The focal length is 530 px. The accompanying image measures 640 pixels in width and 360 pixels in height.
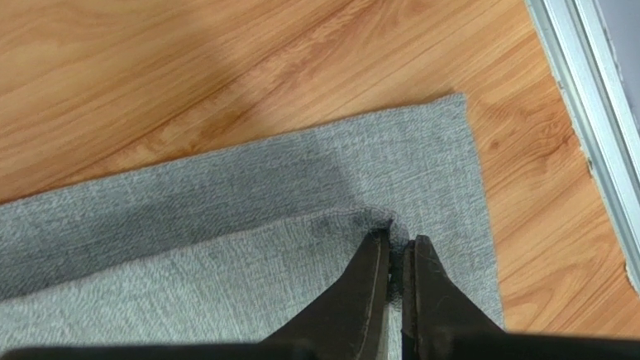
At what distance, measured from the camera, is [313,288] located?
0.18 m

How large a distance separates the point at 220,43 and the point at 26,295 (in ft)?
0.30

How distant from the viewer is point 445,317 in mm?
84

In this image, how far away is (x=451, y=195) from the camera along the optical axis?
19.3cm

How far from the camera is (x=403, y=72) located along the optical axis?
180 mm

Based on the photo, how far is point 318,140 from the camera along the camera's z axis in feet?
0.58

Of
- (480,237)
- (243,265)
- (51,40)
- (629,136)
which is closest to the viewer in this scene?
(51,40)

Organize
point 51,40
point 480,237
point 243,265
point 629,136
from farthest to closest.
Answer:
point 629,136 → point 480,237 → point 243,265 → point 51,40

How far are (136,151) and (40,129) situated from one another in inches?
0.96

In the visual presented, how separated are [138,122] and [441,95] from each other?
0.323 feet

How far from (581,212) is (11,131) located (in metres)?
0.20

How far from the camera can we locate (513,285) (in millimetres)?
208

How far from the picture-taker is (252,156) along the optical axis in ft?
0.56

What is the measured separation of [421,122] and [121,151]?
0.10m

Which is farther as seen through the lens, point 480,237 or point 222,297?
point 480,237

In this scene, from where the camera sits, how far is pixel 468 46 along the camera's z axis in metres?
0.18

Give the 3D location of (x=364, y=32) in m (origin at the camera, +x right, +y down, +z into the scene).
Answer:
(0.015, -0.048, 0.173)

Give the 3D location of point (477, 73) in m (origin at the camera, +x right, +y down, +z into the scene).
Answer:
(0.057, -0.039, 0.187)

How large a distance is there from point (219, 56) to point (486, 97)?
0.09 m

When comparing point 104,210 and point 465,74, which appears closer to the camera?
point 104,210

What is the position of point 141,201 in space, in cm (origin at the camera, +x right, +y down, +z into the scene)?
(-5.2, 0.6, 16.6)

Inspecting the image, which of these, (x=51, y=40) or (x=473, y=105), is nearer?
(x=51, y=40)

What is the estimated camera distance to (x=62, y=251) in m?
0.16
